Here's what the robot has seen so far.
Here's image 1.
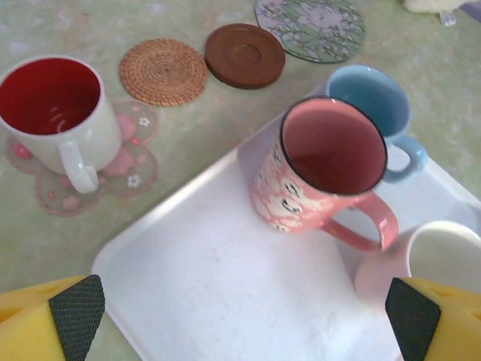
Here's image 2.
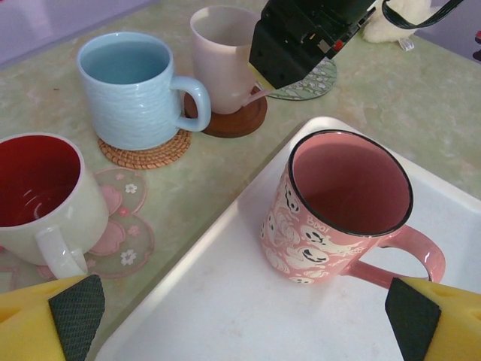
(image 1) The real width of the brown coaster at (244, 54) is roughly 11.0 cm.
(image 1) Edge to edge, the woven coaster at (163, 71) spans 10.8 cm.
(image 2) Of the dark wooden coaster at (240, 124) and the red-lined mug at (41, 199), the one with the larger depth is the dark wooden coaster.
